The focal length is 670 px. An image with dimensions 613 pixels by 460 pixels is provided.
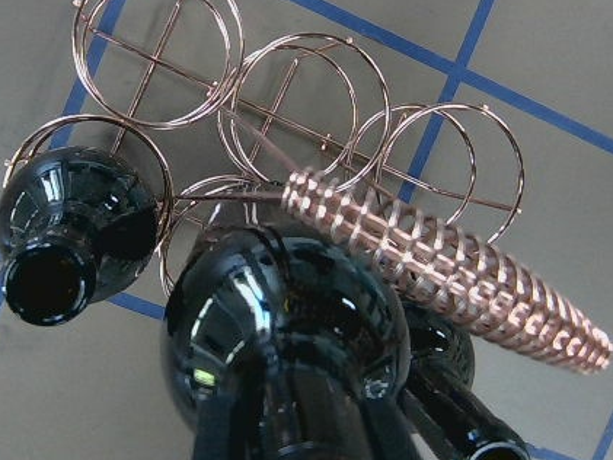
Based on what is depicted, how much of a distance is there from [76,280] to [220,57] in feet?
0.910

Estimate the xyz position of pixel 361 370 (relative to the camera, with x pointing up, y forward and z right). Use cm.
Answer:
(-3.5, 17.5, 1.4)

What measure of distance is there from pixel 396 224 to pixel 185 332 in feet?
0.233

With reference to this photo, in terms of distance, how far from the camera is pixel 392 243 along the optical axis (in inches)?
5.98

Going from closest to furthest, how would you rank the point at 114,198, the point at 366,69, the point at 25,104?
the point at 114,198, the point at 25,104, the point at 366,69

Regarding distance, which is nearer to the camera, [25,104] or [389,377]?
[389,377]

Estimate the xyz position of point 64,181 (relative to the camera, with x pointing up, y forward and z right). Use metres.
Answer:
(0.021, 0.279, -0.103)

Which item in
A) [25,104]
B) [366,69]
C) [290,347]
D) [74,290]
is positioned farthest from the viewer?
[366,69]

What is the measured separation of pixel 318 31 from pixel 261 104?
6.4cm

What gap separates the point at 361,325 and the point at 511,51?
1.213 feet

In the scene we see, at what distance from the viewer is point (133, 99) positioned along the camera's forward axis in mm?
438

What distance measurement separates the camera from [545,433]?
0.552 meters

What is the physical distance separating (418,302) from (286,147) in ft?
1.056

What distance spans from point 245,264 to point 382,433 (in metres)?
0.066

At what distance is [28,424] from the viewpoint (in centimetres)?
46.1

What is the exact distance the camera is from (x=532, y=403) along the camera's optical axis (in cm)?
54.5

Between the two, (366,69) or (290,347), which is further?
(366,69)

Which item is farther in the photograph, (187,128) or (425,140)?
(425,140)

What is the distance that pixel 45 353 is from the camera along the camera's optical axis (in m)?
0.455

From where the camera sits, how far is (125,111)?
1.441 ft

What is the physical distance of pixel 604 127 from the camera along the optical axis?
1.702ft

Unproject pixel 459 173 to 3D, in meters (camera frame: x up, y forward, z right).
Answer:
(0.041, 0.499, 0.111)

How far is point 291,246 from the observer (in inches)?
7.61
